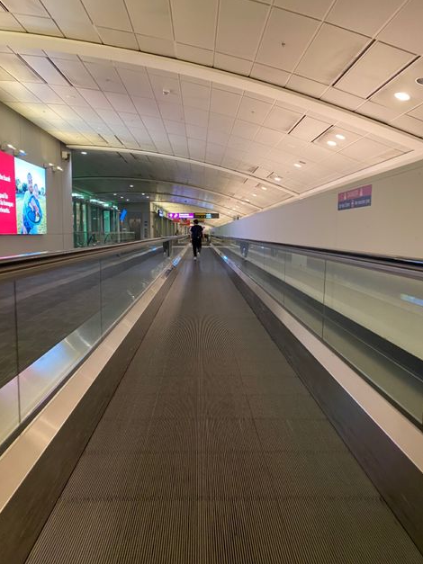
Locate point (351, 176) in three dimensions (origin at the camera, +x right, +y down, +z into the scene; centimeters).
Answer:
(703, -529, 1731)

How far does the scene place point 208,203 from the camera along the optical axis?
44.7 meters

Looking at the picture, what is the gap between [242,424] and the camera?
232cm

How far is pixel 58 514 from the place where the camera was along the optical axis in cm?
155

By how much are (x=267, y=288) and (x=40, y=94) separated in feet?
33.8

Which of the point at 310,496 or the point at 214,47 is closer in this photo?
the point at 310,496

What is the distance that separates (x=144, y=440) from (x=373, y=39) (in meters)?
8.35

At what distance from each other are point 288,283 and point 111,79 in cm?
912

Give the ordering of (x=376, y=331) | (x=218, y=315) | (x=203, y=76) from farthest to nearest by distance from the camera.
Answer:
(x=203, y=76)
(x=218, y=315)
(x=376, y=331)

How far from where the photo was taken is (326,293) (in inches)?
131

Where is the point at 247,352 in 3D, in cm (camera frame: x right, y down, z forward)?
(37, 74, 363)

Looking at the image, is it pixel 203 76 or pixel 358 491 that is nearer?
pixel 358 491

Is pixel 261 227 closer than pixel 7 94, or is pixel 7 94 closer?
pixel 7 94

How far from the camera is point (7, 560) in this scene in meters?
1.26

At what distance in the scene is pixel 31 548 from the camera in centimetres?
138

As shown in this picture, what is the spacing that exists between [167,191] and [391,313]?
32940 mm

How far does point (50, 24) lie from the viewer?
7535 millimetres

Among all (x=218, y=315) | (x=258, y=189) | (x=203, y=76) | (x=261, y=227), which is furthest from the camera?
(x=258, y=189)

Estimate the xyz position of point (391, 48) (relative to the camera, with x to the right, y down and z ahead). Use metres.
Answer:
(3.68, -4.78, 7.03)

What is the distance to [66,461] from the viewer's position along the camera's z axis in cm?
179

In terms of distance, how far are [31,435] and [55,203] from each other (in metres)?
15.2

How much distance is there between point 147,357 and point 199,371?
617 millimetres

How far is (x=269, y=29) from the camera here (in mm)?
7087
